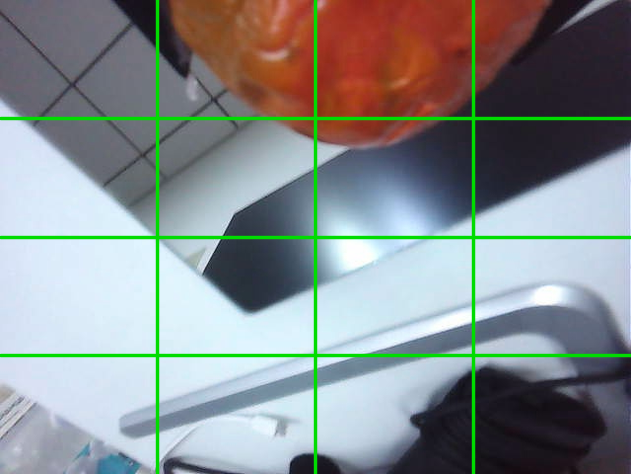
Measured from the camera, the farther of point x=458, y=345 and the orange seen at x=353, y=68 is point x=458, y=345.
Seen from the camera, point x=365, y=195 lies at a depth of 6.9 in.
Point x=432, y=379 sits 9.6 in from the camera.
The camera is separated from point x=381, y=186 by 6.7 in.
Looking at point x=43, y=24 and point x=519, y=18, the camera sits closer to point x=519, y=18.
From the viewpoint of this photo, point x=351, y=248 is 7.6 in away.
